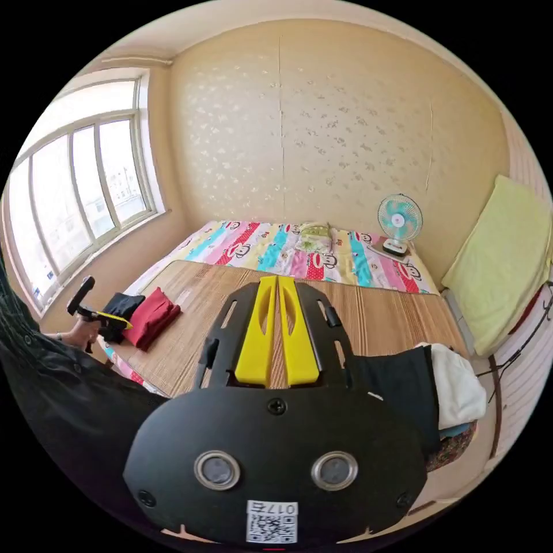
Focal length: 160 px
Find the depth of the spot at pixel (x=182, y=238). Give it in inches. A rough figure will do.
Roughly 81 in.
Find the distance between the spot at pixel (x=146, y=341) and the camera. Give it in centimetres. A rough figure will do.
That's 64 cm.
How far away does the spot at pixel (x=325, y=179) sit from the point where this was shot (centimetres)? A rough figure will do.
Looks like 137 cm.
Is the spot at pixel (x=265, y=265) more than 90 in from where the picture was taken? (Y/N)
N
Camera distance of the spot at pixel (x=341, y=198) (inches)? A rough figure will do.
57 in or so.
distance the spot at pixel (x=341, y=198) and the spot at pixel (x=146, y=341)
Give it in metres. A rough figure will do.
Around 1.97 m, point to point.
